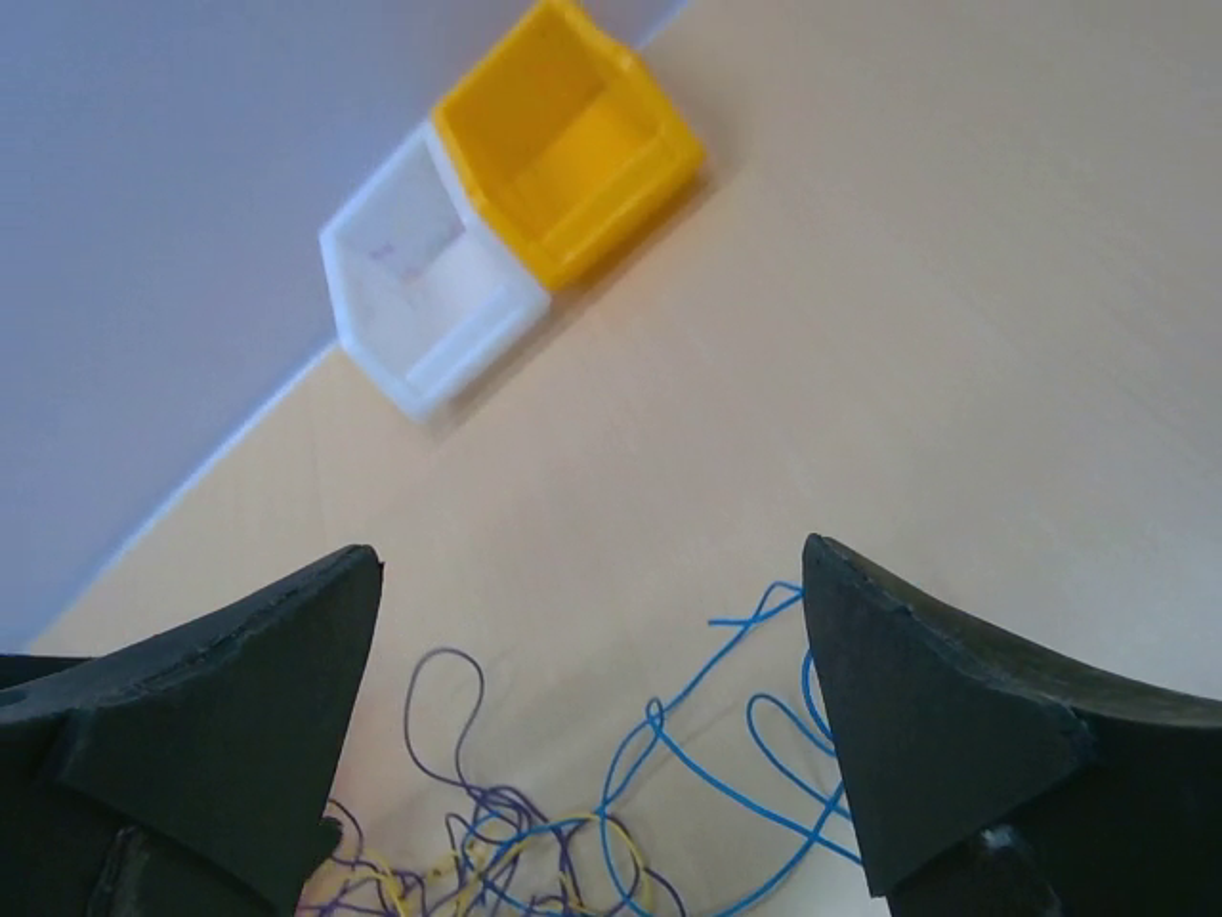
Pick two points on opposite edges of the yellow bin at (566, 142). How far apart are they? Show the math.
True span: about 12.0 cm
Opposite edges: (479, 210), (642, 66)
Span in the image = sqrt((642 - 479)^2 + (210 - 66)^2) = 217 px
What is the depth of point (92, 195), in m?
0.51
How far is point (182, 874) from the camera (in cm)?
8.2
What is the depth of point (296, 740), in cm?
11.1
